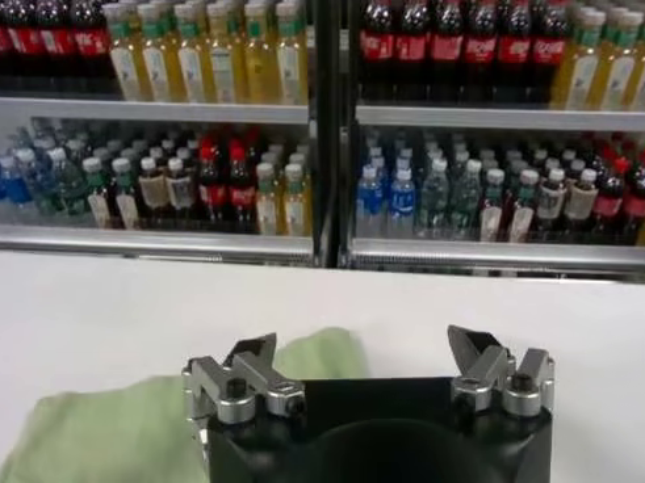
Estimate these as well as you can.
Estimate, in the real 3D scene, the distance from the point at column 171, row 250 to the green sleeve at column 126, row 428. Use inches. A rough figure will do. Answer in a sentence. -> The distance from the point at column 171, row 250 to the green sleeve at column 126, row 428 is 37 in.
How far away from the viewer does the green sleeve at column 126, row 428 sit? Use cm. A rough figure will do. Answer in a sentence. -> Seen from the camera, the green sleeve at column 126, row 428 lies at a depth of 21 cm.
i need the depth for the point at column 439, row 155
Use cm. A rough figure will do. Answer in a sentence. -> The estimated depth of the point at column 439, row 155 from the camera is 105 cm.
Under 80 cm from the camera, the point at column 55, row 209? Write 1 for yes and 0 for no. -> 0
